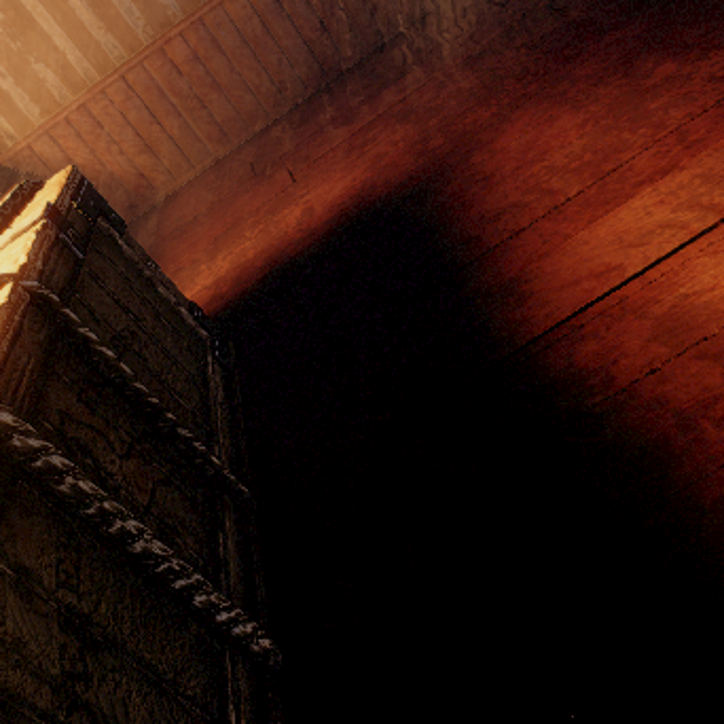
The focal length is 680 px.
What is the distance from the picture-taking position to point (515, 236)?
2.10m

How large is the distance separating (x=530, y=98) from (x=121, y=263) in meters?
1.72

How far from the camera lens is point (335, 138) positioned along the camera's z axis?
344cm

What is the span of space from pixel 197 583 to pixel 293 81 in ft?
11.9

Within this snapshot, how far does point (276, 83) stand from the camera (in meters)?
4.17

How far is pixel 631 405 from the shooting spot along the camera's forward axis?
1519mm

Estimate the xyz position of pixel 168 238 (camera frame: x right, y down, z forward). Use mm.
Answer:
(-1139, -729, 3805)

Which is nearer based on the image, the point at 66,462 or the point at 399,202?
the point at 66,462

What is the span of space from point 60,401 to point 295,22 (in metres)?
3.46

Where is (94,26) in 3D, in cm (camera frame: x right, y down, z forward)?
(-165, -206, 374)

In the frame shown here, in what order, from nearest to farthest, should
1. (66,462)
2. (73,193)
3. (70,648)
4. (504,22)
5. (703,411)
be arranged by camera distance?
(70,648), (66,462), (703,411), (73,193), (504,22)

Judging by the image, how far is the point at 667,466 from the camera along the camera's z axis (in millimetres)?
1397

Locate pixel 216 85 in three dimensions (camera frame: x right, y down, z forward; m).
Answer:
(-0.94, -1.79, 4.08)

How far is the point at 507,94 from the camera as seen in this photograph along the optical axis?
9.09 feet

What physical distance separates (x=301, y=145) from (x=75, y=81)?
5.18ft

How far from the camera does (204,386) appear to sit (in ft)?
6.97

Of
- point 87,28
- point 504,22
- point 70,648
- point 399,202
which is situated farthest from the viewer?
point 87,28

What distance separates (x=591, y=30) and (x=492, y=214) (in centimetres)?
117

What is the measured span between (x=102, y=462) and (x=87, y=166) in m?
3.42

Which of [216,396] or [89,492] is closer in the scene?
[89,492]

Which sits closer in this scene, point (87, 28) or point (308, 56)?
point (87, 28)

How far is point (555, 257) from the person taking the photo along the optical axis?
192 centimetres

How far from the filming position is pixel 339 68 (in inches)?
166
